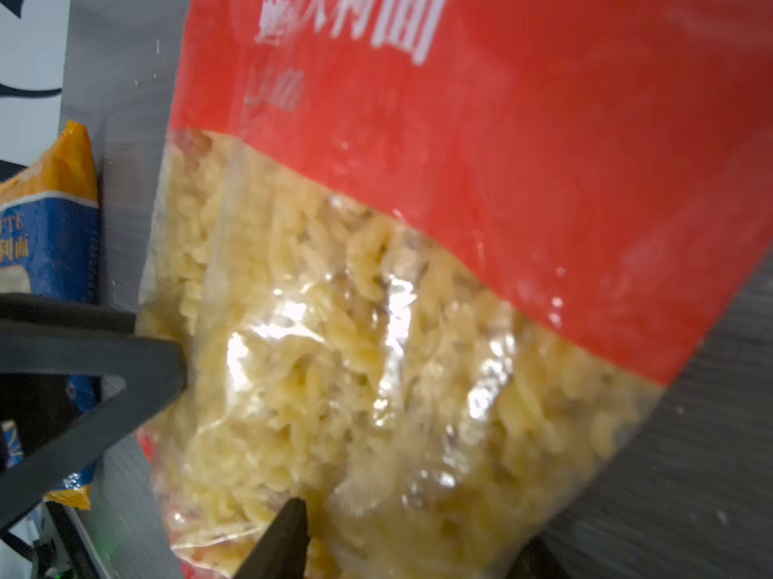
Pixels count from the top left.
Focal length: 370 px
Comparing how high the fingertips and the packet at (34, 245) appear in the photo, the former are lower.
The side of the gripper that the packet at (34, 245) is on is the left.
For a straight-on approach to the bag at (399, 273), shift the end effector 1 millimeter to the right and 61 millimeters up.
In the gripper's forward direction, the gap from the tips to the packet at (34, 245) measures 199 millimeters.
